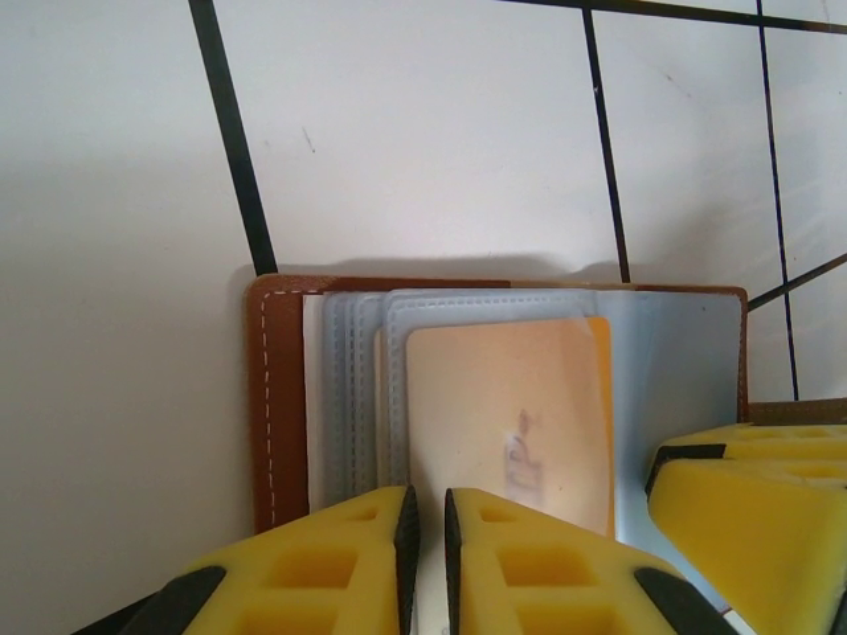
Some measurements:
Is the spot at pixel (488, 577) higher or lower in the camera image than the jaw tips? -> The spot at pixel (488, 577) is lower in the camera image.
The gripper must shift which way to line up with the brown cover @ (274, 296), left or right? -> Should be left.
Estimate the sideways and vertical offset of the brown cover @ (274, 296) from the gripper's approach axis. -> Go 1.0 in left and 1.4 in up.
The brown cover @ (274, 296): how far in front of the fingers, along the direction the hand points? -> 0.5 in along the approach axis.
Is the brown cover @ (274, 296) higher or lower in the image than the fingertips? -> In the image, the brown cover @ (274, 296) appears higher than the fingertips.
